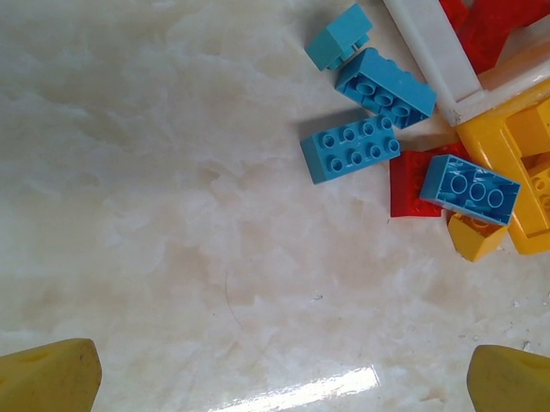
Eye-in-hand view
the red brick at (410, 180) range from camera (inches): 10
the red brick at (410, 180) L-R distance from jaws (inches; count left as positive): -4
